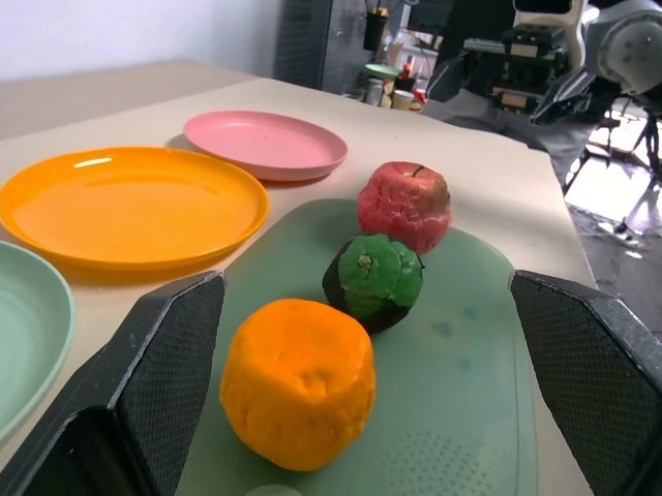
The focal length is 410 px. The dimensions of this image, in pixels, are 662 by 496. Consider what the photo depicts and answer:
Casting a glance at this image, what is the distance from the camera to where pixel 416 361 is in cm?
24.5

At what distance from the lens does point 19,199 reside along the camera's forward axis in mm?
300

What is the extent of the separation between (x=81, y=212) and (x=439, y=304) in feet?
0.930

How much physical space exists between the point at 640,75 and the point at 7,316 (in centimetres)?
47.6

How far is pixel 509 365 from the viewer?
0.255 metres

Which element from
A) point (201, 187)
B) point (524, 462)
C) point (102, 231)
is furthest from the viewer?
point (201, 187)

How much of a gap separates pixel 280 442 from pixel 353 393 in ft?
0.110

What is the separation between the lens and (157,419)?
0.211ft

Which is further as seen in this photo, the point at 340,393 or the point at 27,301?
the point at 27,301

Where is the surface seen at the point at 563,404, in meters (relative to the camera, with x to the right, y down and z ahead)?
(0.045, 0.030, 0.078)

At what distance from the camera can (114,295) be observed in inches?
9.96

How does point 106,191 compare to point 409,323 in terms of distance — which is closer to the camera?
point 409,323

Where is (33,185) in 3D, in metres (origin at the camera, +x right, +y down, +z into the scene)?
(-0.236, -0.051, 0.319)

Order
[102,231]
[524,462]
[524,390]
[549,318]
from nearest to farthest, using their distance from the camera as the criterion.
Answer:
[549,318] < [524,462] < [524,390] < [102,231]

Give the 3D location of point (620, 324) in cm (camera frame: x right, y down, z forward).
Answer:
(4.8, 1.3, 6.7)

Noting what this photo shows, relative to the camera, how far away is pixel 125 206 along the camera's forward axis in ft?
1.109

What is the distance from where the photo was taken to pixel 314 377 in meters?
0.155

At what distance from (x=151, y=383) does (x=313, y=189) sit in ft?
1.254

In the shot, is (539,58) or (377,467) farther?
(539,58)

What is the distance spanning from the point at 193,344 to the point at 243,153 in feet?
1.416

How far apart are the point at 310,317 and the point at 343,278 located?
0.179 ft

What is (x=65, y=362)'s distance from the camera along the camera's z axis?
20.6cm

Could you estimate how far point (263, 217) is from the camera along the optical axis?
330 millimetres
